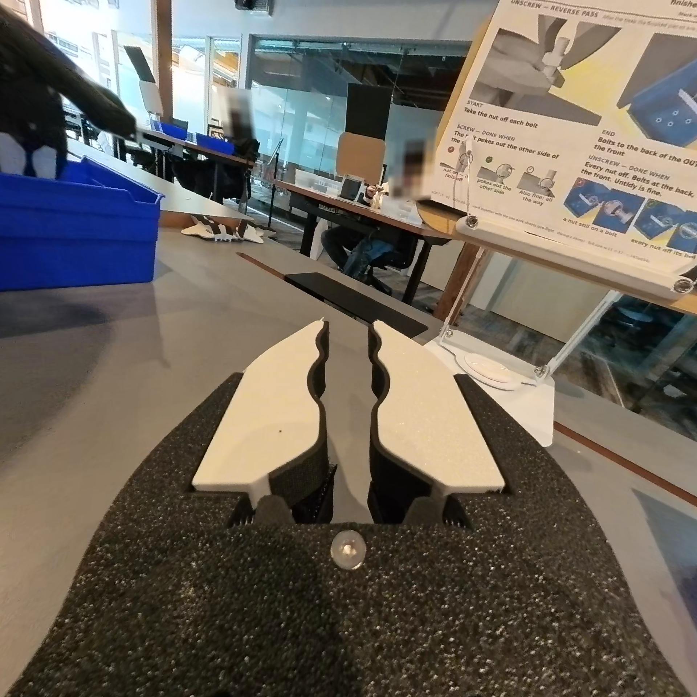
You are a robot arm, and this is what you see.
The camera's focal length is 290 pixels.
### What distance is the spot at pixel (313, 149) from the camera at?
[A] 8.62 meters [B] 4.58 meters
B

### The spot at pixel (49, 570) from the spot at pixel (329, 441), distance?
[A] 0.07 meters [B] 0.15 meters [C] 0.10 meters
B

### What's the z-distance of the spot at pixel (622, 401) from the camera?
[A] 4.46 meters [B] 2.21 meters
B

